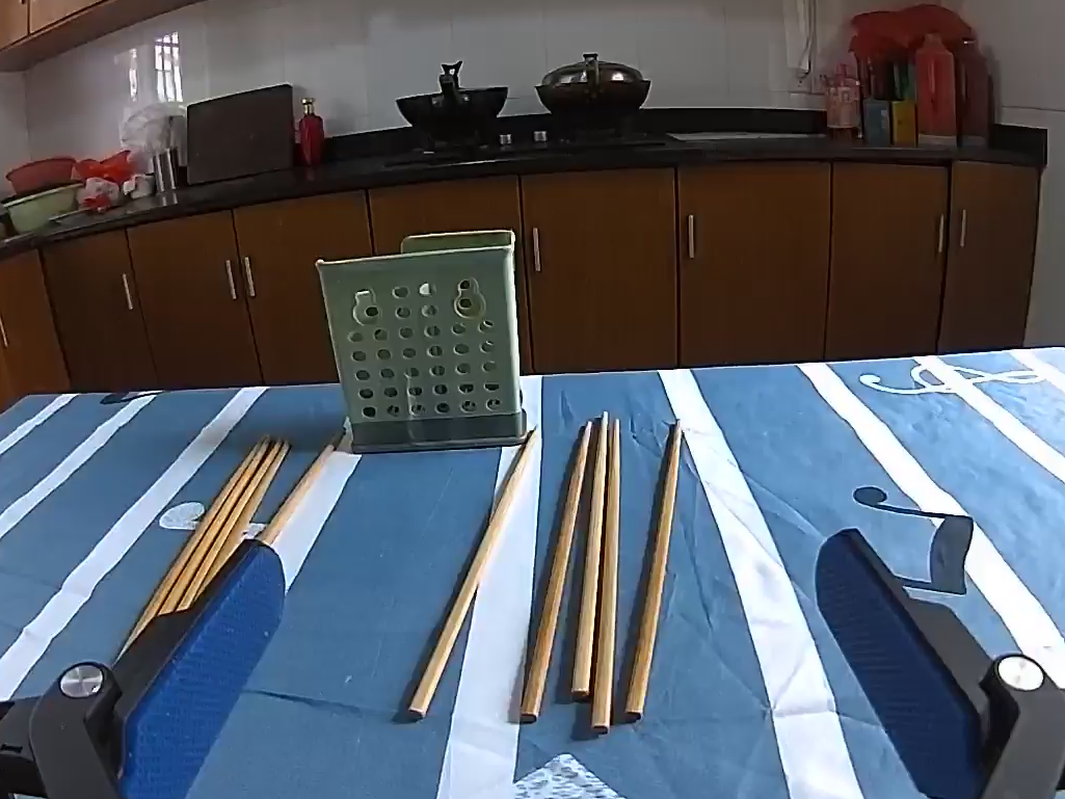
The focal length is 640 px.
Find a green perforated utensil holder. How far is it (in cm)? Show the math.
Pixel: (434, 348)
Edge pixels: (332, 351), (518, 337)
Span in pixels = √((518 - 332)² + (351 - 337)²) = 187 px
Actual span ≈ 12.8 cm
Distance = focal length · actual span / span in pixels = 640 · 12.8 / 187 = 43.8 cm
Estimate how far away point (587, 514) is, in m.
0.37
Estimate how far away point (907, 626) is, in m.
0.07
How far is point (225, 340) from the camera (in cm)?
161.0
